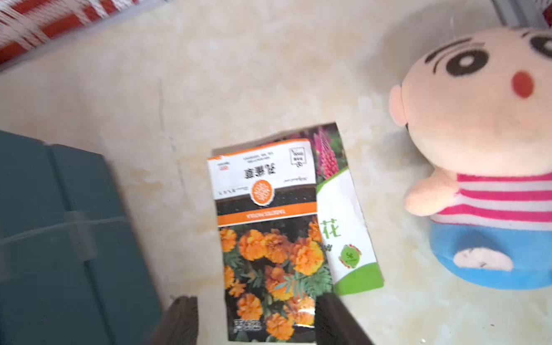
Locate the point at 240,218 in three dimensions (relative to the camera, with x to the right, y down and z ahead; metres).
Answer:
(-0.038, 0.044, 0.290)

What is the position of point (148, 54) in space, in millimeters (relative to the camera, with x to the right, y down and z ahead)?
(-166, -144, 343)

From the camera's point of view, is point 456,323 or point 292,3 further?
point 292,3

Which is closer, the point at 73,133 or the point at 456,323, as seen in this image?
the point at 456,323

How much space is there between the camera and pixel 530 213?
191mm

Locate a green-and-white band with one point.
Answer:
[342, 215]

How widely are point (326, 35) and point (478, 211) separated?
0.21m

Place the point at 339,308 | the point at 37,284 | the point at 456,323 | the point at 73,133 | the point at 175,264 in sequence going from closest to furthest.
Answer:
the point at 339,308 < the point at 37,284 < the point at 456,323 < the point at 175,264 < the point at 73,133

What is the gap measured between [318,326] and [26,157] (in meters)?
0.26

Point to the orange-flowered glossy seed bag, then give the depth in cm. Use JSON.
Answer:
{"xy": [265, 241], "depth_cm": 28.0}

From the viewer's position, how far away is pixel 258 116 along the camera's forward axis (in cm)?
30.3

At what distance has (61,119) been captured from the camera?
35.2cm

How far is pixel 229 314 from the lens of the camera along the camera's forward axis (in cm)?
28.1

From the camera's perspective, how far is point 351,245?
271mm

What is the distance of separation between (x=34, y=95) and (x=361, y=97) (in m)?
0.44

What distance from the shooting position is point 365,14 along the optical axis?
0.986ft

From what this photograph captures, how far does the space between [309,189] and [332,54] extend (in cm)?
13.7

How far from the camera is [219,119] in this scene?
12.23 inches

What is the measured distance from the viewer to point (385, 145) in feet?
0.91
